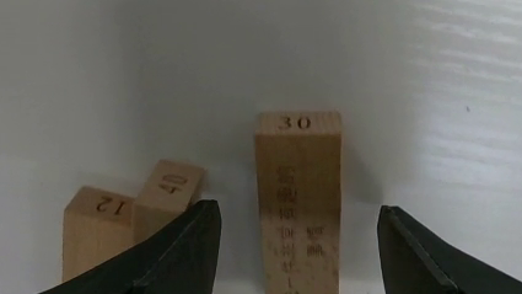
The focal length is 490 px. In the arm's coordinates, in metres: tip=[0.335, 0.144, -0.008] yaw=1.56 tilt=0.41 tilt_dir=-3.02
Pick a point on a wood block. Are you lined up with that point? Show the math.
Wood block: at (173, 188)
Going straight down, the gripper lands at: (294, 218)
Gap right in the picture ≈ -0.035 m
Gap up in the picture ≈ 0.011 m
Picture right, in the arm's axes = (cos(yaw), sin(yaw)) = (cos(1.56), sin(1.56)) = (0.011, 1.000)
Picture up, in the arm's axes = (-sin(yaw), cos(yaw)) = (-1.000, 0.011)
Move = gap right × picture right + gap up × picture up = -0.035 × (0.011, 1.000) + 0.011 × (-1.000, 0.011) = (-0.011, -0.035) m
New position = tip + move = (0.335, 0.144) + (-0.011, -0.035) = (0.324, 0.109) m
Length of the move = √((-0.011)² + (-0.035)²) = 0.037 m
Lined up (within 0.02 m)? 0.037 ≥ 0.02, so no
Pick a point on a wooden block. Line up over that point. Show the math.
Wooden block: at (299, 143)
Going straight down, the gripper lands at: (294, 218)
Gap right in the picture ≈ 0.002 m
Gap up in the picture ≈ 0.027 m
Picture right, in the arm's axes = (cos(yaw), sin(yaw)) = (cos(1.56), sin(1.56)) = (0.011, 1.000)
Picture up, in the arm's axes = (-sin(yaw), cos(yaw)) = (-1.000, 0.011)
Move = gap right × picture right + gap up × picture up = 0.002 × (0.011, 1.000) + 0.027 × (-1.000, 0.011) = (-0.027, 0.002) m
New position = tip + move = (0.335, 0.144) + (-0.027, 0.002) = (0.308, 0.146) m
Length of the move = √((-0.027)² + 0.002²) = 0.027 m
Already lined up (within 0.02 m)? 0.027 ≥ 0.02, so no
